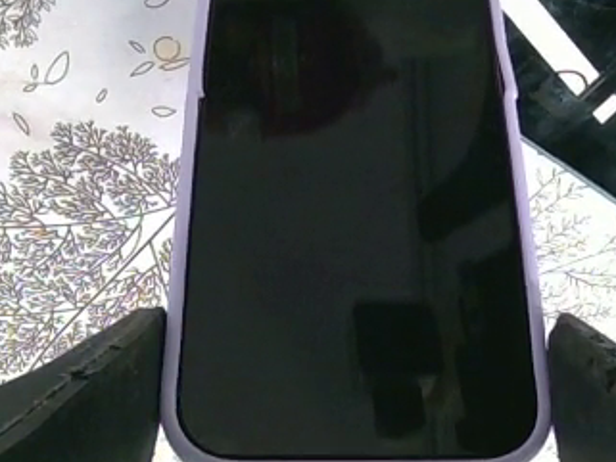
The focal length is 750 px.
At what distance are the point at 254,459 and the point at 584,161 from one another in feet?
0.54

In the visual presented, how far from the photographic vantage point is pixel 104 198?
245 mm

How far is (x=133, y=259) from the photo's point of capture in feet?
0.84

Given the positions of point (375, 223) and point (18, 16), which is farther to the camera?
point (18, 16)

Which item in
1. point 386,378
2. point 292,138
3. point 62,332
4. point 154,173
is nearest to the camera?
point 386,378

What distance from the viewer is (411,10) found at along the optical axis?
17.7cm

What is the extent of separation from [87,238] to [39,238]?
0.59 inches

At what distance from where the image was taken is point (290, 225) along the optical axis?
0.497 feet

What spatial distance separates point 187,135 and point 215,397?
5.7 cm

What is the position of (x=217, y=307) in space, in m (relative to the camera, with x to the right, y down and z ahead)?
(-0.017, 0.015, 0.143)

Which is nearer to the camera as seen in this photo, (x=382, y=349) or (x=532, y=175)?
(x=382, y=349)

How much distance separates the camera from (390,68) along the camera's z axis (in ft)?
0.56

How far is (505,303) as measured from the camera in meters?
0.15

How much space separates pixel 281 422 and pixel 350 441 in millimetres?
13

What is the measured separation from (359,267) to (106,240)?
129mm

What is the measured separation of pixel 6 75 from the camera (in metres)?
0.22

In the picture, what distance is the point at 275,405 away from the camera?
13.6 centimetres

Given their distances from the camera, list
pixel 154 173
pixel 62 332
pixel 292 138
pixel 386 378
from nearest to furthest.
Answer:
pixel 386 378, pixel 292 138, pixel 154 173, pixel 62 332

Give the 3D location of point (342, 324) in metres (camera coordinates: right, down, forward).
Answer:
(0.007, 0.018, 0.143)

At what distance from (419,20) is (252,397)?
0.10 m

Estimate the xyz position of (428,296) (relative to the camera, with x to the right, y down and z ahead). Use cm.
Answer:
(2.4, 1.3, 14.6)

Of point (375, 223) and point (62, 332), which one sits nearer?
point (375, 223)

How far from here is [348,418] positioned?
5.33 inches
